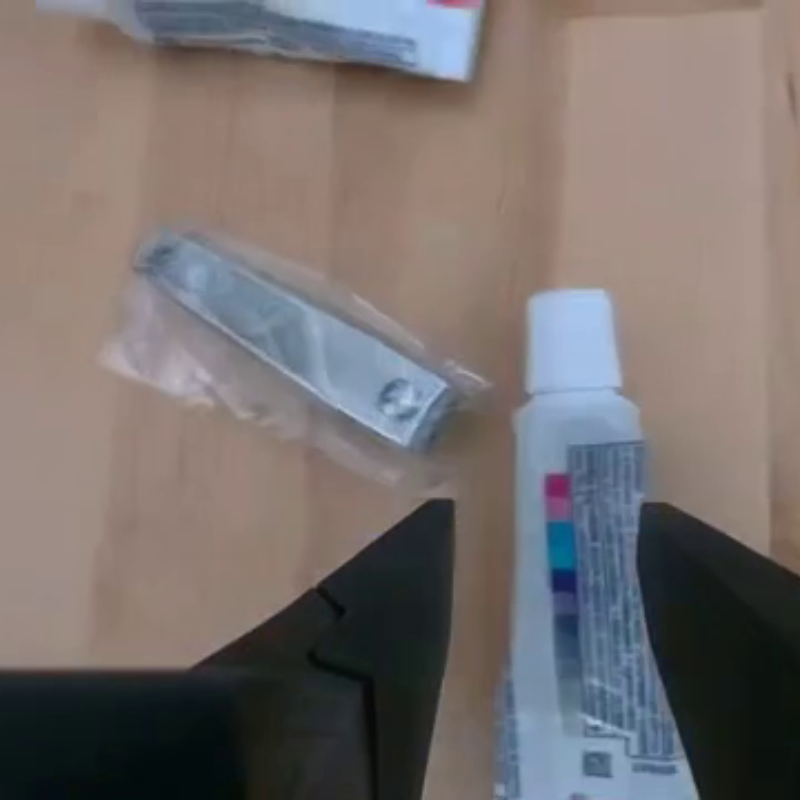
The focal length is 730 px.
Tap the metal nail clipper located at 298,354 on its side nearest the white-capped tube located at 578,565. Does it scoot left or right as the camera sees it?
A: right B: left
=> B
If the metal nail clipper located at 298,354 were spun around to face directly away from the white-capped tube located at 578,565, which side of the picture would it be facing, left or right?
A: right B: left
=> B
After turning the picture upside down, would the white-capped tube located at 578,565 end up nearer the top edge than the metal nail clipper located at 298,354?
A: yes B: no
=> A
